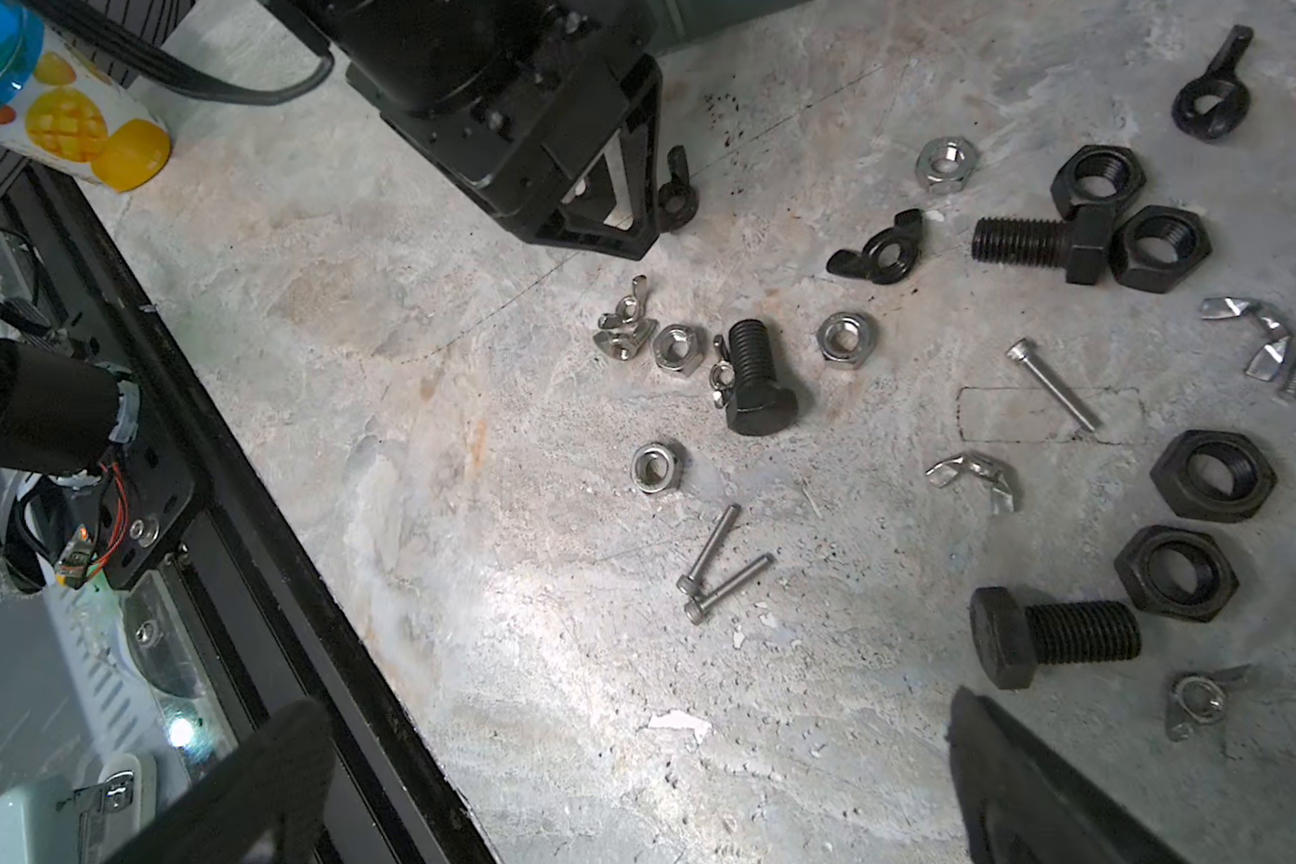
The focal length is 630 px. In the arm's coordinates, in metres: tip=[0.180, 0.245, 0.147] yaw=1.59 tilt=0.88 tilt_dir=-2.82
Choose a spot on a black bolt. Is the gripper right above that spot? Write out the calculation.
Black bolt: at (1075, 630)
Where the gripper would land: (759, 681)
Offset right in the picture ~ 0.095 m
Offset up in the picture ~ 0.016 m
Picture right, in the arm's axes = (cos(yaw), sin(yaw)) = (cos(1.59), sin(1.59)) = (-0.019, 1.000)
Picture up, in the arm's axes = (-sin(yaw), cos(yaw)) = (-1.000, -0.019)
Move = offset right * picture right + offset up * picture up = 0.095 * (-0.019, 1.000) + 0.016 * (-1.000, -0.019) = (-0.018, 0.095) m
Goal = tip + move = (0.180, 0.245) + (-0.018, 0.095) = (0.162, 0.340) m
Length of the move = sqrt((-0.018)**2 + 0.095**2) = 0.097 m
Lined up (within 0.02 m)? 0.097 >= 0.02, so no
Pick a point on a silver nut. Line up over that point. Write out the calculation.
Silver nut: at (951, 158)
Where the gripper would land: (759, 681)
Offset right in the picture ~ 0.088 m
Offset up in the picture ~ 0.181 m
Picture right, in the arm's axes = (cos(yaw), sin(yaw)) = (cos(1.59), sin(1.59)) = (-0.019, 1.000)
Picture up, in the arm's axes = (-sin(yaw), cos(yaw)) = (-1.000, -0.019)
Move = offset right * picture right + offset up * picture up = 0.088 * (-0.019, 1.000) + 0.181 * (-1.000, -0.019) = (-0.183, 0.085) m
Goal = tip + move = (0.180, 0.245) + (-0.183, 0.085) = (-0.003, 0.330) m
Length of the move = sqrt((-0.183)**2 + 0.085**2) = 0.202 m
Lined up before the move (within 0.02 m)? 0.202 >= 0.02, so no
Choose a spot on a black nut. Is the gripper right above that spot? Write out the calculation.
Black nut: at (1198, 503)
Where the gripper would land: (759, 681)
Offset right in the picture ~ 0.133 m
Offset up in the picture ~ 0.049 m
Picture right, in the arm's axes = (cos(yaw), sin(yaw)) = (cos(1.59), sin(1.59)) = (-0.019, 1.000)
Picture up, in the arm's axes = (-sin(yaw), cos(yaw)) = (-1.000, -0.019)
Move = offset right * picture right + offset up * picture up = 0.133 * (-0.019, 1.000) + 0.049 * (-1.000, -0.019) = (-0.052, 0.132) m
Goal = tip + move = (0.180, 0.245) + (-0.052, 0.132) = (0.128, 0.377) m
Length of the move = sqrt((-0.052)**2 + 0.132**2) = 0.142 m
Lined up (within 0.02 m)? 0.142 >= 0.02, so no
